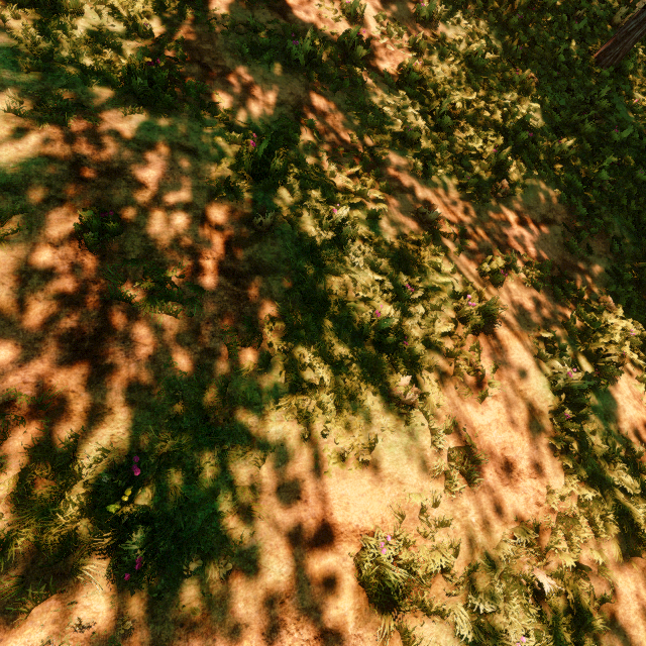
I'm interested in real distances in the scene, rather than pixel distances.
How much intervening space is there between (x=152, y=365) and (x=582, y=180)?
9639 millimetres

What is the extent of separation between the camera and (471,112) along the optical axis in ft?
24.2

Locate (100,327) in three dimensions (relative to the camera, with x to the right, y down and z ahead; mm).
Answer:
(-2398, 49, 3480)

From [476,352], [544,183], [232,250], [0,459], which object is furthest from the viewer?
[544,183]

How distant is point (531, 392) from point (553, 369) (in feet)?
2.12

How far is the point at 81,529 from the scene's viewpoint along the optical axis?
281 cm

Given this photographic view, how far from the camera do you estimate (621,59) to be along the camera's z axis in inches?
332

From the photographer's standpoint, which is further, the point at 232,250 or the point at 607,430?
the point at 607,430

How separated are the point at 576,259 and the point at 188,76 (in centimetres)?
813

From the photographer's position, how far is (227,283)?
162 inches

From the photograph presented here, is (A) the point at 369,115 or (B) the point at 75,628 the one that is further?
(A) the point at 369,115

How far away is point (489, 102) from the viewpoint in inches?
297

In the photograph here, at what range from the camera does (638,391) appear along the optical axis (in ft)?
18.4

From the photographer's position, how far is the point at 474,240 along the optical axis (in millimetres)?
5941

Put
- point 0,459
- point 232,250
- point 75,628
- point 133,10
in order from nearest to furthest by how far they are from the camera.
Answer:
1. point 75,628
2. point 0,459
3. point 232,250
4. point 133,10

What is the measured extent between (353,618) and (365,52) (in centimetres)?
951

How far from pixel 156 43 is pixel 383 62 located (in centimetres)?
456

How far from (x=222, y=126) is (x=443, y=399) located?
5.33 m

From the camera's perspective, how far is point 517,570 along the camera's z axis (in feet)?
12.3

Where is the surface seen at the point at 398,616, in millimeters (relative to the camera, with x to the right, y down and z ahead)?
(748, 2917, 3213)

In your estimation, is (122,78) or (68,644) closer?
(68,644)

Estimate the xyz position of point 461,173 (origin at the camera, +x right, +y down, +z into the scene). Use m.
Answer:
(2.79, -3.01, 6.49)

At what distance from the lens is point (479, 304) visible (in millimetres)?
4973
